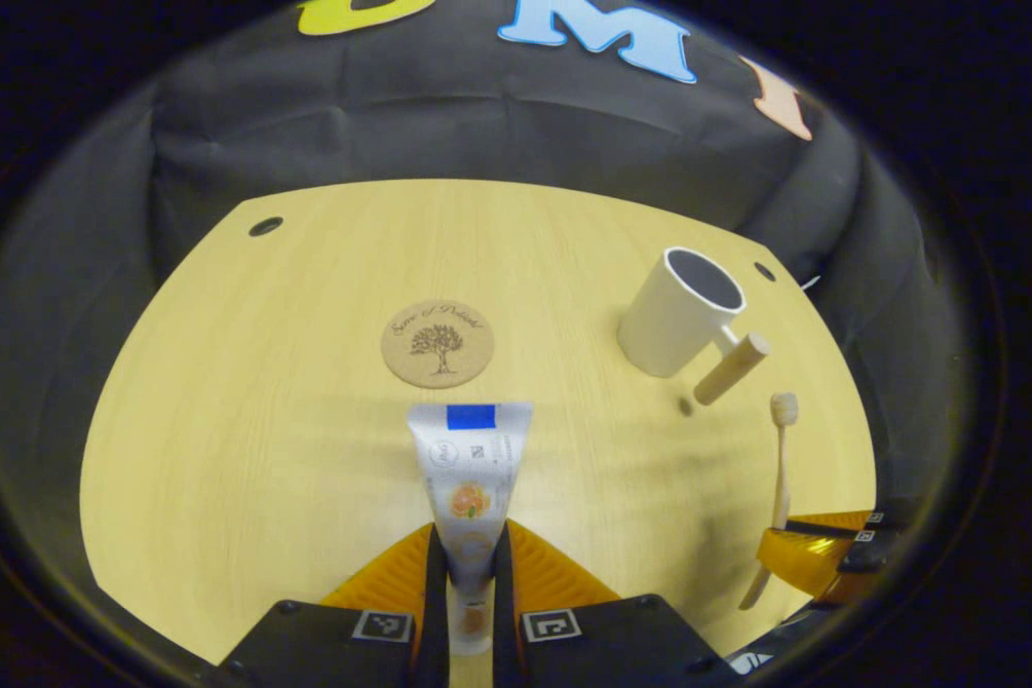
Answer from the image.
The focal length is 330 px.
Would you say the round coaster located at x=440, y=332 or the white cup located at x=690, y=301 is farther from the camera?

the round coaster

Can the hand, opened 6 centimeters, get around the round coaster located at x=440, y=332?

no

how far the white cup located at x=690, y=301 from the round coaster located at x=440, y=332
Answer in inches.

about 8.2 inches

